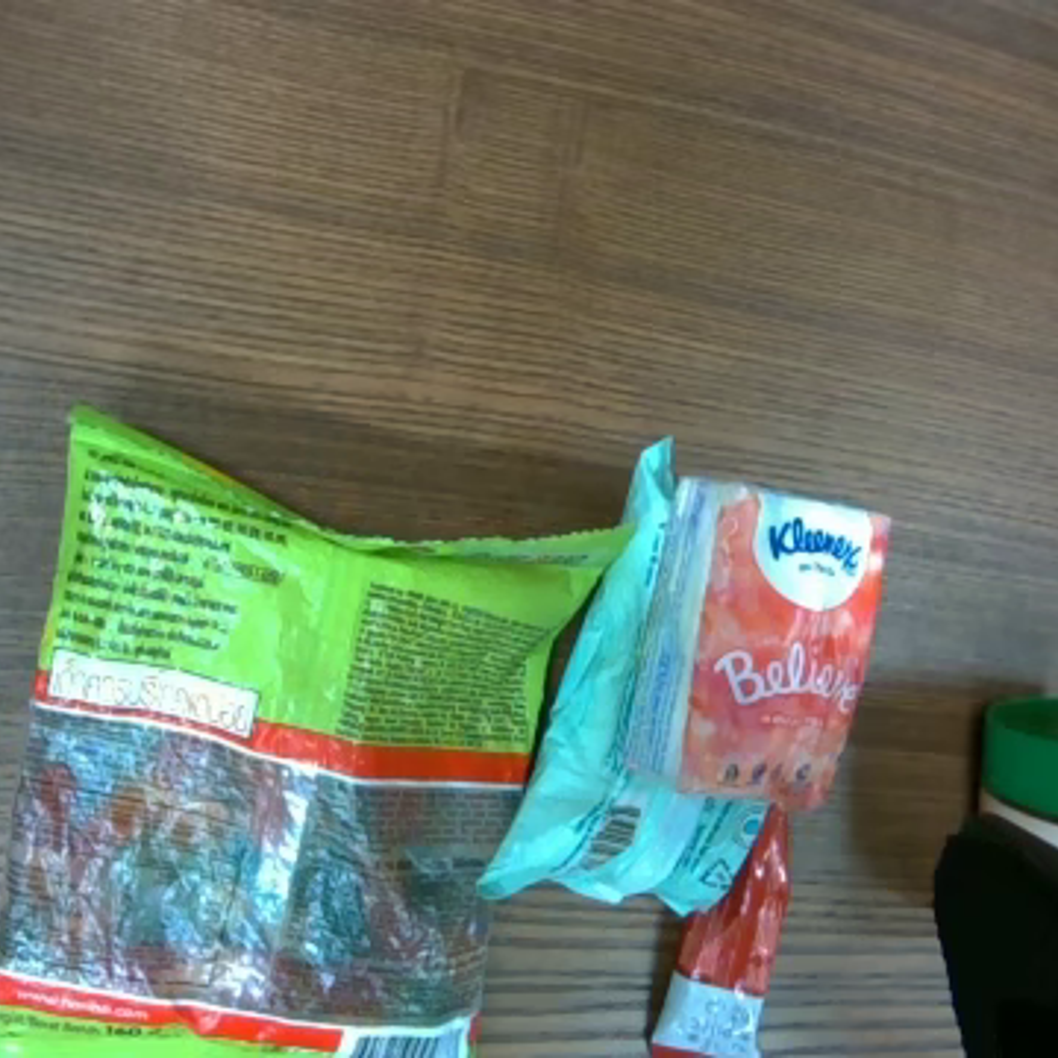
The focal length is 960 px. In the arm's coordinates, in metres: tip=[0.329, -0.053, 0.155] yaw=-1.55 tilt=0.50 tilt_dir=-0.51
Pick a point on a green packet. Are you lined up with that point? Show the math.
Green packet: pixel (292, 671)
Where the gripper would land: (308, 650)
Gap right in the picture ≈ -0.004 m
Gap up in the picture ≈ -0.005 m
Picture right, in the arm's axes = (cos(yaw), sin(yaw)) = (cos(-1.55), sin(-1.55)) = (0.021, -1.000)
Picture up, in the arm's axes = (-sin(yaw), cos(yaw)) = (1.000, 0.021)
Move = gap right * picture right + gap up * picture up = -0.004 * (0.021, -1.000) + (-0.005) * (1.000, 0.021) = (-0.005, 0.004) m
Target = tip + move = (0.329, -0.053) + (-0.005, 0.004) = (0.324, -0.049) m
Length of the move = sqrt((-0.005)^2 + 0.004^2) = 0.006 m
Lined up (within 0.02 m)? 0.006 < 0.02, so yes
